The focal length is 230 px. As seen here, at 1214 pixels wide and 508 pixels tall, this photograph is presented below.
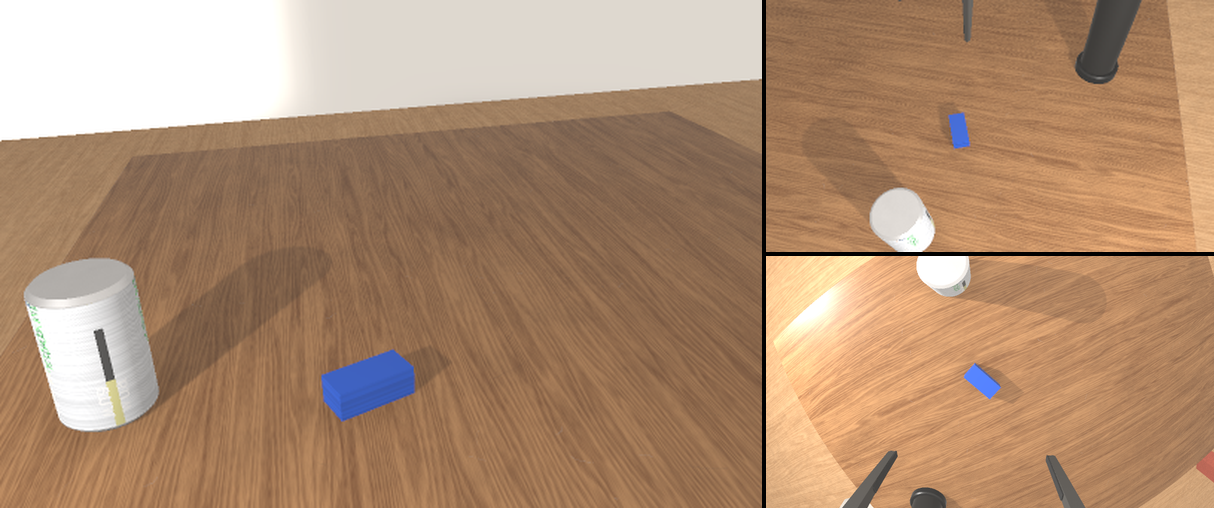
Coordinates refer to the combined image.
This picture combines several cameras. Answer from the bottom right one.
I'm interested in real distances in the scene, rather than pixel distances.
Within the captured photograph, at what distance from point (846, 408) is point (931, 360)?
9.01 inches

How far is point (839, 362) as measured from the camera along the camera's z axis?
16.21 inches

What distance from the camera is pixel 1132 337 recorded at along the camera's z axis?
436 millimetres

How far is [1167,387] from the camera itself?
474 mm

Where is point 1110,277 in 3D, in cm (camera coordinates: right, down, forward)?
(25.0, -21.7, 40.1)

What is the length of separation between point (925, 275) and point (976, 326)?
0.15 m

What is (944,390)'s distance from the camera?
1.446 ft

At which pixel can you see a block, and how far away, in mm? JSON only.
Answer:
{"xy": [982, 380], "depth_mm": 416}

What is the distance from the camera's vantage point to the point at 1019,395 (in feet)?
1.48

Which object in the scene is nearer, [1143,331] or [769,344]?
[1143,331]

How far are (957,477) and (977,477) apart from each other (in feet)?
0.15

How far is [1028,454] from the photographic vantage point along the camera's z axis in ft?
1.60

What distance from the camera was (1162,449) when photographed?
0.52m

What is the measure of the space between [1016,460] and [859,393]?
370 mm

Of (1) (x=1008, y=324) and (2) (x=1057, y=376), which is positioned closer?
(1) (x=1008, y=324)

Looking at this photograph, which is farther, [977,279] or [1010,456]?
[1010,456]

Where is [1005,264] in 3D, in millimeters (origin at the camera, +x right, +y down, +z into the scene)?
(29, -216, 387)

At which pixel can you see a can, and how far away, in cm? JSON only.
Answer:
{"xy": [944, 273], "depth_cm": 28.6}

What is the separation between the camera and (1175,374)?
46.6 cm
